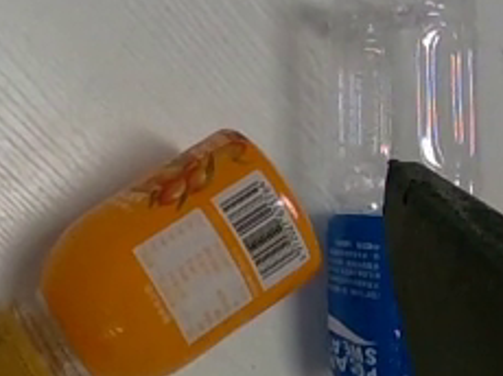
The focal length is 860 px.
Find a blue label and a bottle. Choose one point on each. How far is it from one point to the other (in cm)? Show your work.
Blue label: pixel (370, 359), depth ≈ 33.1 cm
Bottle: pixel (184, 254), depth ≈ 27.7 cm
Difference in the image plane ≈ 8.9 cm
Depth difference = 33.1 - 27.7 = 5.4 cm
Straight-line distance = √(difference in the image plane² + depth difference²) = √(8.9² + 5.4²) = 10.4 cm
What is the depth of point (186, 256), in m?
0.277
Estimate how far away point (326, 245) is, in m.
0.356
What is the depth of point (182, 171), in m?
0.293
